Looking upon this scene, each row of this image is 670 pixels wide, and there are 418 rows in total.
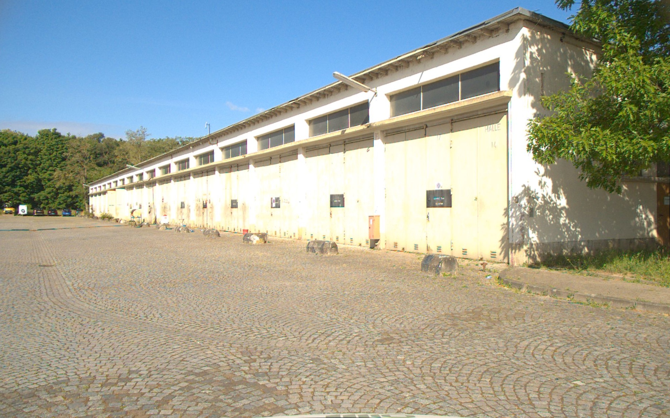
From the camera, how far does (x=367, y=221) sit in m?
19.4

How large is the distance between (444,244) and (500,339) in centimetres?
920

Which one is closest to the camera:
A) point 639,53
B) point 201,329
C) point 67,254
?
point 201,329

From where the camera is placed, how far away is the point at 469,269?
1311 cm

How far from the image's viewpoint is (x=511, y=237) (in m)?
13.4

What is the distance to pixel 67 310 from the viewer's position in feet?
29.8

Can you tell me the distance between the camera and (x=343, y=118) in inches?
822

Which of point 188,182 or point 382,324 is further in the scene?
point 188,182

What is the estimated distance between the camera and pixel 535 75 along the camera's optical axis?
13191 mm

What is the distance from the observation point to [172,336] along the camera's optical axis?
7098 millimetres

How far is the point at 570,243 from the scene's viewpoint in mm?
13787

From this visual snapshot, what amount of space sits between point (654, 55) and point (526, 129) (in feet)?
11.5

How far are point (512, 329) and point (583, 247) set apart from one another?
7.76 metres

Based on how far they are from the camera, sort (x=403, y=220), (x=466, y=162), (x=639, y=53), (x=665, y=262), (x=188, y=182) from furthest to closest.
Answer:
(x=188, y=182) > (x=403, y=220) > (x=466, y=162) > (x=665, y=262) > (x=639, y=53)

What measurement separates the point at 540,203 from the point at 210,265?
8601 millimetres

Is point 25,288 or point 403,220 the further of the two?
point 403,220

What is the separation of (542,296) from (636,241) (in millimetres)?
6704

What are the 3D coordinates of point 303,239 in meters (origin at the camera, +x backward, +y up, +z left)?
(-23.54, -1.36, 1.54)

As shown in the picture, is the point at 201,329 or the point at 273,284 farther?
the point at 273,284

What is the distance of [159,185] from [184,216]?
9.36 m

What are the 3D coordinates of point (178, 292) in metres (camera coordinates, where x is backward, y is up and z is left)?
(-10.68, -1.56, 3.08)

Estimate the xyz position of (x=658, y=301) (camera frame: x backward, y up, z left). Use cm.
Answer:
(-868, -142, -490)

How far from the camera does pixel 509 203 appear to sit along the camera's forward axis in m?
13.5
